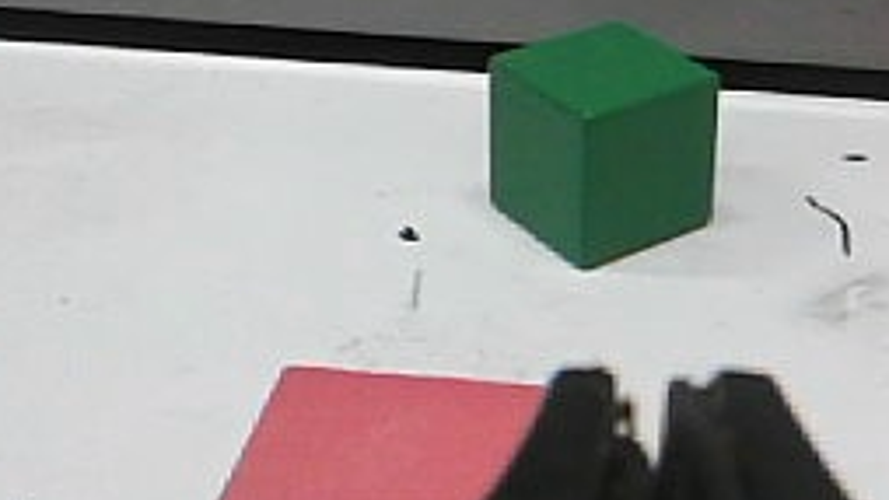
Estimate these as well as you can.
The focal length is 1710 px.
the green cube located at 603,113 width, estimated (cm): 6.4
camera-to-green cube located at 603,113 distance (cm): 46.2
